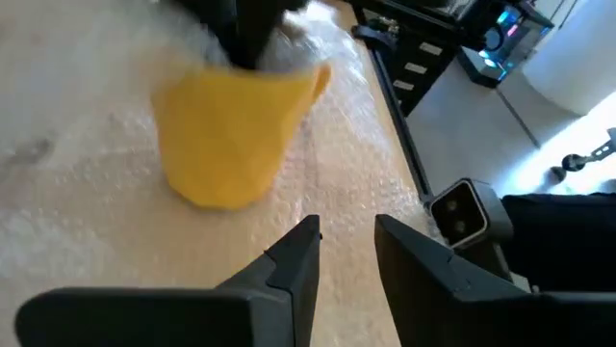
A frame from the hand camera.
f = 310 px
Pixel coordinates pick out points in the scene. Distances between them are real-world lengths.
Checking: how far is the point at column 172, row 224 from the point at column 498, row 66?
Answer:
2.901m or so.
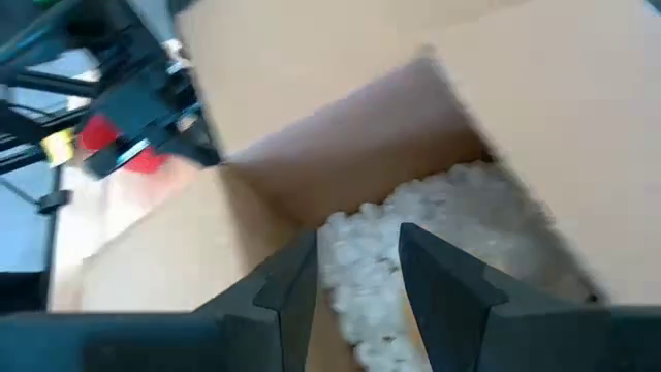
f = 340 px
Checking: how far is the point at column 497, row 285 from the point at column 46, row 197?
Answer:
0.741m or so.
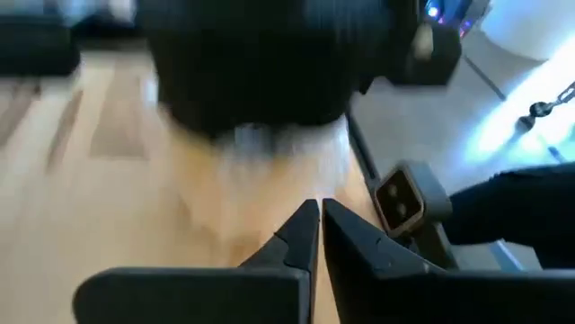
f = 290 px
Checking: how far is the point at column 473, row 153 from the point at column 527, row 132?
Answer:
0.605m or so.
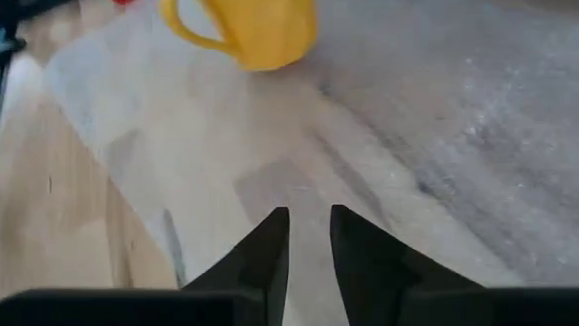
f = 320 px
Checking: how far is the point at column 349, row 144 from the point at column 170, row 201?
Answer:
0.126m or so.
